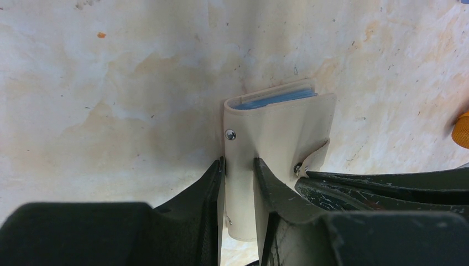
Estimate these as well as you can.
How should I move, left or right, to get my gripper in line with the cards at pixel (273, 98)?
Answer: Right.
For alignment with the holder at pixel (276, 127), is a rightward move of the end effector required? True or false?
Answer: True.
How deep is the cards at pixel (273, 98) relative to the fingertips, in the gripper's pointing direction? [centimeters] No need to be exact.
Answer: Approx. 3 cm.
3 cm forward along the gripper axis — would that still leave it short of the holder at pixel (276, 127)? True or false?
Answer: False.
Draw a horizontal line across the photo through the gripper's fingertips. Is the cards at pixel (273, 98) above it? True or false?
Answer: True.
